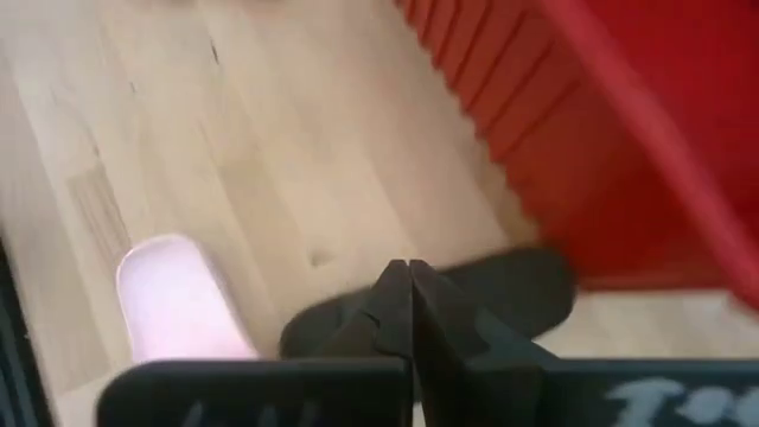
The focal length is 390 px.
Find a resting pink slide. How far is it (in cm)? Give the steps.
Location: (183, 326)
Endpoints: (124, 316), (222, 294)
Size in the image = sqrt((222 - 124)^2 + (316 - 294)^2) = 100 px
True size ≈ 7.9 cm
Depth = focal length * true size / size in the image = 390 * 7.9 / 100 = 30.8 cm
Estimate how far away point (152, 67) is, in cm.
39.9
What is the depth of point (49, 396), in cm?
31.8
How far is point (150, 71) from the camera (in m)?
0.40
